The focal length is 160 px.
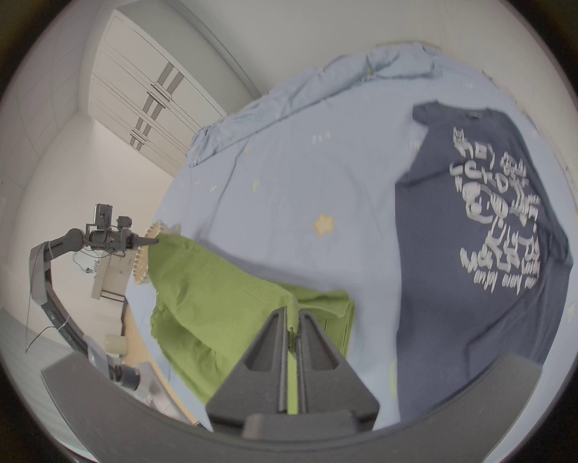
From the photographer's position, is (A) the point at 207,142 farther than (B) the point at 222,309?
Yes

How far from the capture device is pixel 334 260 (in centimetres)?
21.0

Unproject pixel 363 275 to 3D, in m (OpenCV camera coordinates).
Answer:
(0.096, 0.055, 0.184)

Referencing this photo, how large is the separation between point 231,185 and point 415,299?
50.2 cm

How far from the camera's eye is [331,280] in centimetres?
20.1

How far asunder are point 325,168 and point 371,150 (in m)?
0.10

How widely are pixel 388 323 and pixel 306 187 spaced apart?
0.840 ft

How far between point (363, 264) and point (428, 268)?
0.266 feet

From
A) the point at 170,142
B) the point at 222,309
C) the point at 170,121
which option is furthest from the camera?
the point at 170,142

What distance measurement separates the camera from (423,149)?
0.18 metres

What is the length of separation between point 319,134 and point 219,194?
13.64 inches

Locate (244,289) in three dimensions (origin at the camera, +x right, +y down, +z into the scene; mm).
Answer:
(-56, 73, 188)

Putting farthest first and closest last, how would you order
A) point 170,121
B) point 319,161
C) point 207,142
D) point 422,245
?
1. point 170,121
2. point 207,142
3. point 319,161
4. point 422,245

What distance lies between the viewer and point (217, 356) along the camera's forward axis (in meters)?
0.20

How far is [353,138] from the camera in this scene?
0.956 ft

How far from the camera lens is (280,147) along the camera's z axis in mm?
410

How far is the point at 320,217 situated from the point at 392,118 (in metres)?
0.29

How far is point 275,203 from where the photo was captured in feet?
1.04

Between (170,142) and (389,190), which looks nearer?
(389,190)

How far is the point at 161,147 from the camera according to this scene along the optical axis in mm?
1379

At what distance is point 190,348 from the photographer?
215 millimetres

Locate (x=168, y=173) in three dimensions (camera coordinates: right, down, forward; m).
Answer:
(-1.760, -0.852, 1.855)

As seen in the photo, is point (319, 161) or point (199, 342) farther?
point (319, 161)
